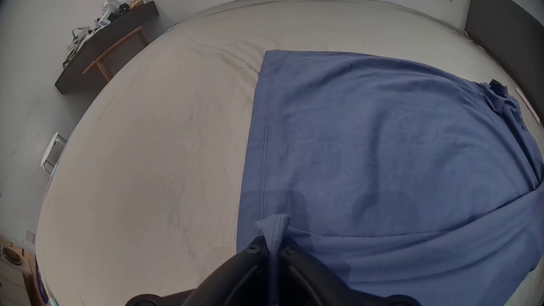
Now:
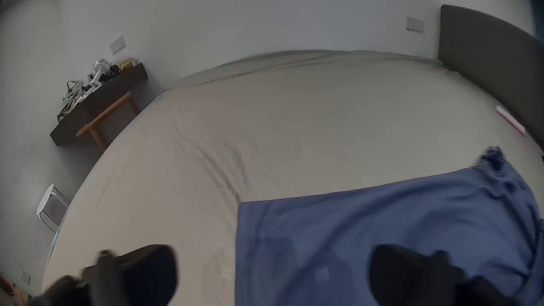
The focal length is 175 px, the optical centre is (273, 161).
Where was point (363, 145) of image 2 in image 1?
[390, 54]
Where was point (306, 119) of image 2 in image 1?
[332, 30]
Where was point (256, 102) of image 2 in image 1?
[278, 19]
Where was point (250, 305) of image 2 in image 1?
[270, 173]
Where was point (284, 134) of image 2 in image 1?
[310, 37]
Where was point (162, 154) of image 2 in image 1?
[175, 59]
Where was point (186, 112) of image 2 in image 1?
[202, 30]
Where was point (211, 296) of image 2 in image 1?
[217, 166]
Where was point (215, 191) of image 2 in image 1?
[233, 72]
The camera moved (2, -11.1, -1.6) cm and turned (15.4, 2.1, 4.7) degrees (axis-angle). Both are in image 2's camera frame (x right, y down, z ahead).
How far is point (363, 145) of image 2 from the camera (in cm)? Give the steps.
Match in image 1: (390, 54)
Lens distortion: too large to triangulate
Estimated depth ≈ 30.3 cm
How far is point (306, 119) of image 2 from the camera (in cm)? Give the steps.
Match in image 1: (332, 30)
Lens distortion: too large to triangulate
Estimated depth ≈ 39.3 cm
